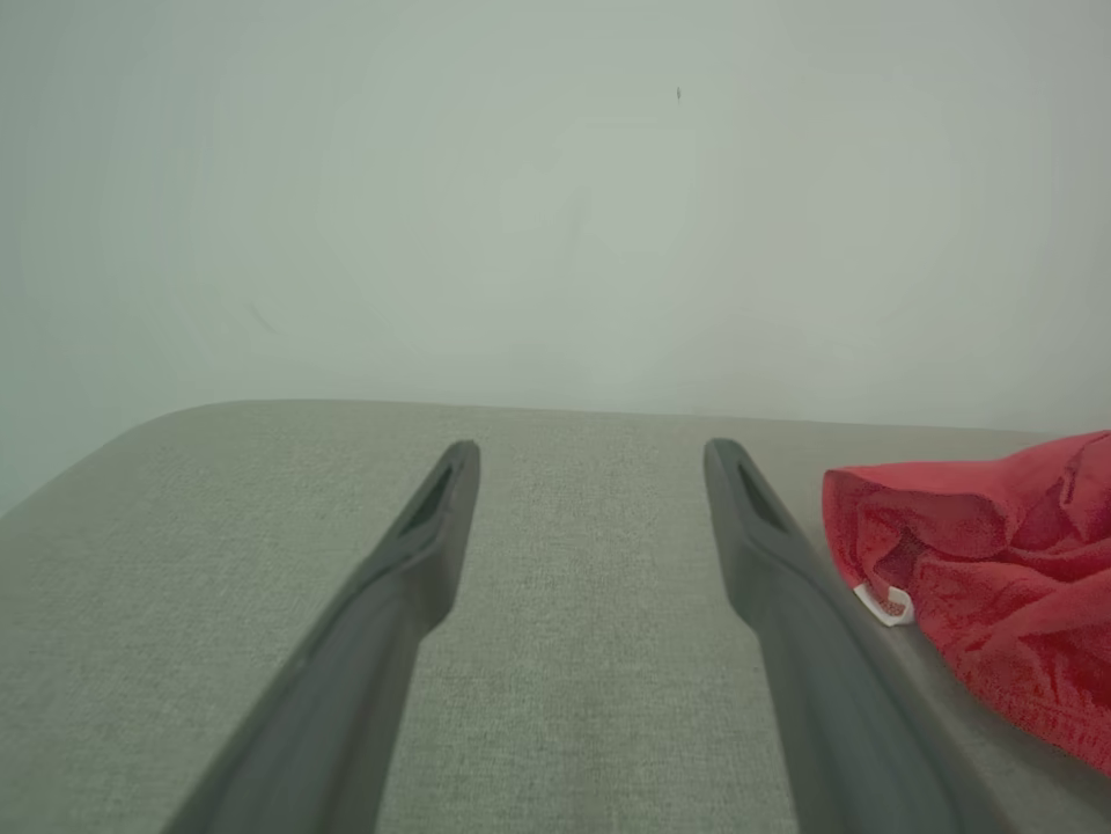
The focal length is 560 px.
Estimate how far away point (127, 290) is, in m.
0.560
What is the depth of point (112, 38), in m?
0.465
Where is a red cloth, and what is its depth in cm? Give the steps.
Position in the image: (1086, 557)
Opposite edges: (1063, 439), (1091, 764)
Apparent span = √((1091 − 1063)² + (764 − 439)²) = 326 px
Real span ≈ 13.2 cm
Distance from the camera = focal length × real span / apparent span = 560 × 13.2 / 326 = 22.7 cm
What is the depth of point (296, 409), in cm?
45.0
